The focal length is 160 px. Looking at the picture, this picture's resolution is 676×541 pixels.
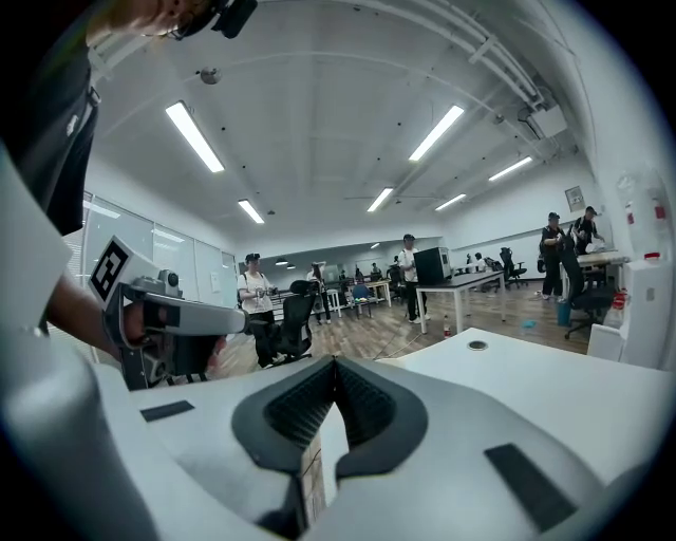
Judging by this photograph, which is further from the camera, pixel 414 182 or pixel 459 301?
pixel 414 182

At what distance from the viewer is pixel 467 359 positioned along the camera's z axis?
328mm

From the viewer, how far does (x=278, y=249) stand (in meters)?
4.480

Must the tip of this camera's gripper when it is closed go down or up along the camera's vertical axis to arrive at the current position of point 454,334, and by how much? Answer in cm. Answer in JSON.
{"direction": "down", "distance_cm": 80.3}

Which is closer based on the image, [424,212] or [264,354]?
[264,354]

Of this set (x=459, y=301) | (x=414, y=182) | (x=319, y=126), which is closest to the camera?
(x=459, y=301)

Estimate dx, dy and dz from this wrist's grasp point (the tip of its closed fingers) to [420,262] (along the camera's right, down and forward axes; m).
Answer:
(1.152, -0.205, 1.944)

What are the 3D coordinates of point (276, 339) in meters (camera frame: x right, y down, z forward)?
(-0.649, 0.698, 1.554)

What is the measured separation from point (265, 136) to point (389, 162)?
8.672 feet

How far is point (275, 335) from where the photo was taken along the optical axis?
1568 millimetres

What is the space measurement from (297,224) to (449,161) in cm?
440.9

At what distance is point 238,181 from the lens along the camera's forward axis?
285.1 centimetres

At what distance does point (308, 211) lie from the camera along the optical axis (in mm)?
4604

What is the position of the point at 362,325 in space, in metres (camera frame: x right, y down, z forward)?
(0.523, 1.096, 3.222)

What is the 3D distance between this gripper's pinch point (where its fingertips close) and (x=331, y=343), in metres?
2.723

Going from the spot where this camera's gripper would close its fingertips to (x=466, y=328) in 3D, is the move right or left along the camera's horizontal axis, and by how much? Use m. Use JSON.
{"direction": "right", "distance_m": 1.922}

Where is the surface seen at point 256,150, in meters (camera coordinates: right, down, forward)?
(-1.498, -2.261, 2.314)

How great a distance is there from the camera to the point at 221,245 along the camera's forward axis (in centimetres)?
345.1

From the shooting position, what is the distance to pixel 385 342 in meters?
2.231

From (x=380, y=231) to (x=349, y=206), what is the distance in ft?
4.246

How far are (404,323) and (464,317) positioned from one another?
109.8 cm

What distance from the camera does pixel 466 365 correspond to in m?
0.311

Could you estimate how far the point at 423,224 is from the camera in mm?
5221

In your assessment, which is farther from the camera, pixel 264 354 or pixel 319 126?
pixel 319 126

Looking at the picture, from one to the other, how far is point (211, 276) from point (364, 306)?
4.101 metres

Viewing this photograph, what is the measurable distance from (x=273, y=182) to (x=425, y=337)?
4.301m

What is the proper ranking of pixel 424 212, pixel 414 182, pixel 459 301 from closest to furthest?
1. pixel 459 301
2. pixel 414 182
3. pixel 424 212
